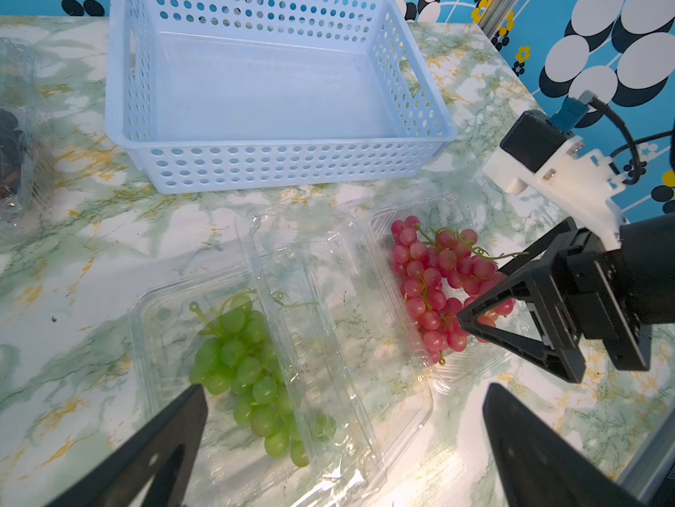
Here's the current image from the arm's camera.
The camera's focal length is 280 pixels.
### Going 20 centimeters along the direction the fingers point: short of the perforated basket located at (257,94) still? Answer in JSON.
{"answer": true}

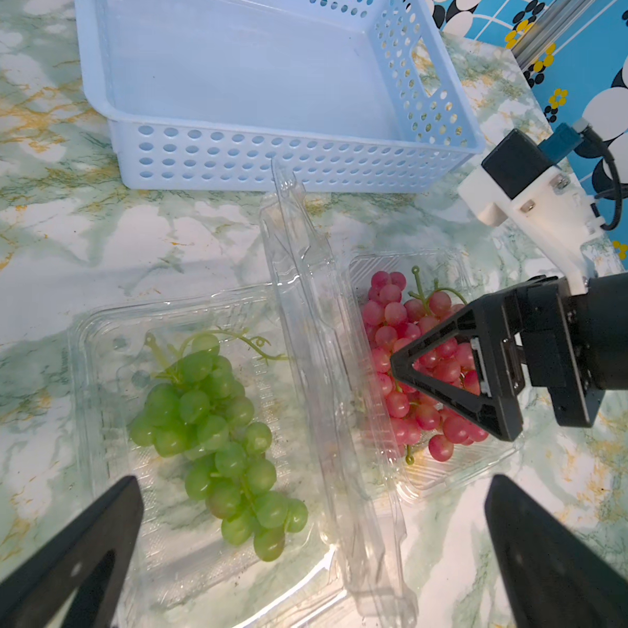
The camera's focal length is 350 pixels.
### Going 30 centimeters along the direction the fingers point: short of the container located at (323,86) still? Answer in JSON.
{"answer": true}

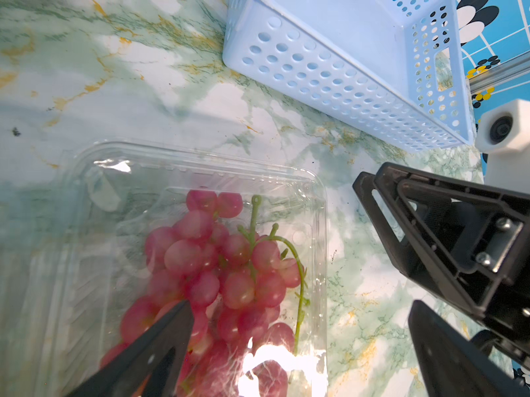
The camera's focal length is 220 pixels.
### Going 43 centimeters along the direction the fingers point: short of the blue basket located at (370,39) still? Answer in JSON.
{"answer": false}

